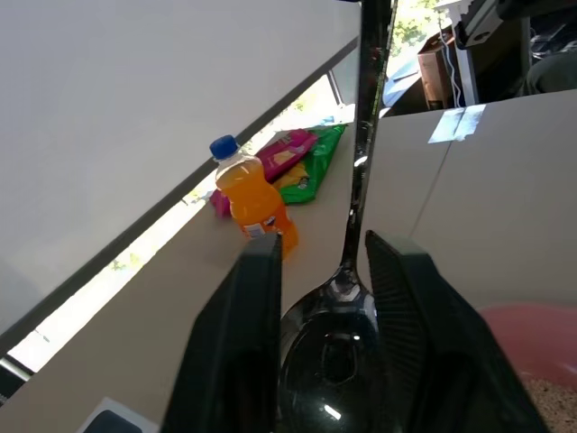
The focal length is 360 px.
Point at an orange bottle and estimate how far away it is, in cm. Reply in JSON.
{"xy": [257, 207], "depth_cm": 40.3}
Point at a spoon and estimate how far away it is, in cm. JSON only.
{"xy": [331, 381], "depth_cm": 10.8}
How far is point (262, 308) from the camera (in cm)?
6.7
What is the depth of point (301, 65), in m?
1.030
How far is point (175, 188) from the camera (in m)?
0.743
